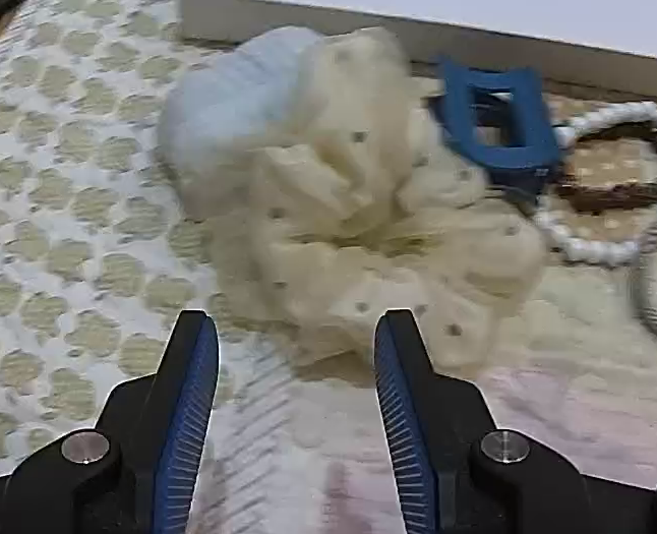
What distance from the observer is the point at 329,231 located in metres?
0.21

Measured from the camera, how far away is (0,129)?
25.9 cm

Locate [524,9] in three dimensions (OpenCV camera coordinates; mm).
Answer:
(109, -137, 309)

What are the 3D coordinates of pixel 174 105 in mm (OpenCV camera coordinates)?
(-59, -61, 229)

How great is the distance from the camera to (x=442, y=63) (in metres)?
0.25

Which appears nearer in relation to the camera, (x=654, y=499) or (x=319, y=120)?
(x=654, y=499)

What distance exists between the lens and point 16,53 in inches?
10.71

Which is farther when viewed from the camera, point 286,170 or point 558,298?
point 558,298

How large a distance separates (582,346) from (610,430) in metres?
0.04

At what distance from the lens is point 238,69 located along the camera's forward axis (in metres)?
0.23

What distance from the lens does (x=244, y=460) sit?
20.7 centimetres

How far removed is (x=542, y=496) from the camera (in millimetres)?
73

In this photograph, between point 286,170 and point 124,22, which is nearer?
point 286,170

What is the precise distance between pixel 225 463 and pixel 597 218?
18.3cm

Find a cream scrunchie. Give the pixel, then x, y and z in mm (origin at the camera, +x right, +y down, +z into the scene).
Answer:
(360, 219), at (11, -16, 215)

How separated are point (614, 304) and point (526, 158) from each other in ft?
0.24

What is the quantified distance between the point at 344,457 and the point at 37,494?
15.1cm

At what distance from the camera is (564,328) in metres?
0.24
